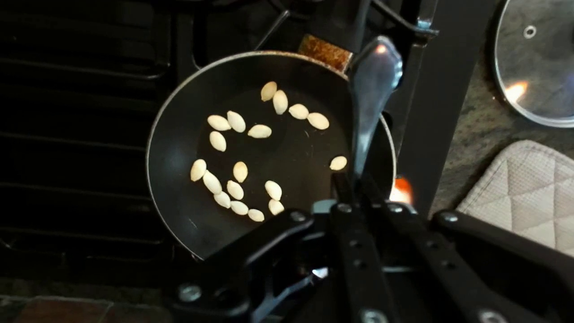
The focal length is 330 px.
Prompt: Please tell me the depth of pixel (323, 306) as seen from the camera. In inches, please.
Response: 3.2

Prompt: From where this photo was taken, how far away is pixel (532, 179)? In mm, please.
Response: 371

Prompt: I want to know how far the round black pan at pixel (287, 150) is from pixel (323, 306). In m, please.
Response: 0.218

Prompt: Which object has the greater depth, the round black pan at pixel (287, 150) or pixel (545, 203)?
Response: pixel (545, 203)

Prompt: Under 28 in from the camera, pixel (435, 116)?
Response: yes

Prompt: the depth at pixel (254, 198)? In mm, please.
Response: 313

